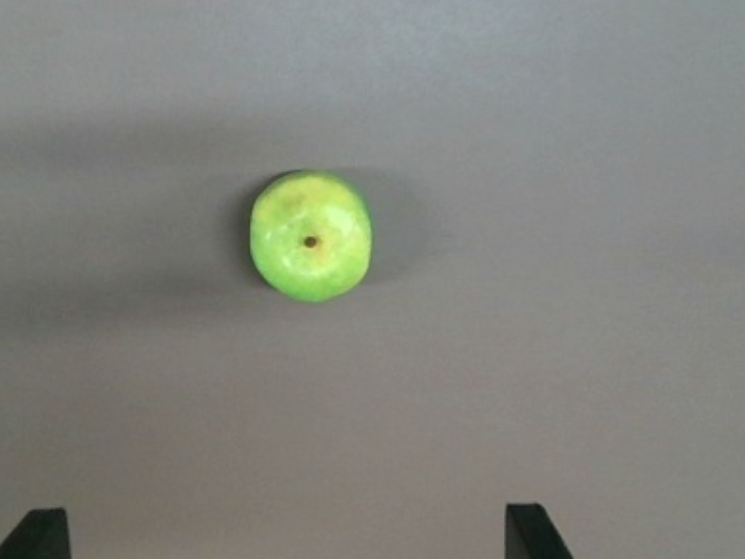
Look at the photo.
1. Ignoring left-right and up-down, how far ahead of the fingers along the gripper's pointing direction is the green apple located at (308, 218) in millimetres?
About 274 mm.
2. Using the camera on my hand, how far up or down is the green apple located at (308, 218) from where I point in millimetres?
I'd say 47 mm up.
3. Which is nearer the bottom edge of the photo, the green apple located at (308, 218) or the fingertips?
The fingertips are closer to the bottom edge than the green apple located at (308, 218).
